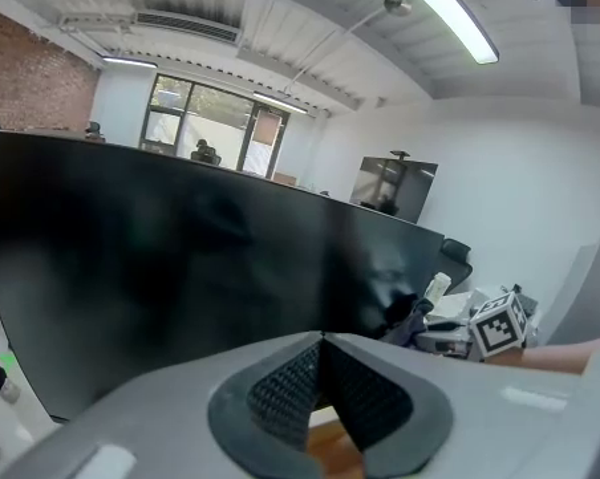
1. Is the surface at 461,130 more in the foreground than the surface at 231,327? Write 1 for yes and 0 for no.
0
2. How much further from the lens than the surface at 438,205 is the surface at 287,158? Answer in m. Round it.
around 2.9 m
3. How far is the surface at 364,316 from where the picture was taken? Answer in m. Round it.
around 0.3 m
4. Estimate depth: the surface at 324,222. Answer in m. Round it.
around 0.2 m
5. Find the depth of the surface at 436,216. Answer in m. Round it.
around 1.8 m
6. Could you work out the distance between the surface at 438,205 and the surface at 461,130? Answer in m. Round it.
around 0.9 m
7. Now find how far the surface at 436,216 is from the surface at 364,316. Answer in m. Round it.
around 2.1 m
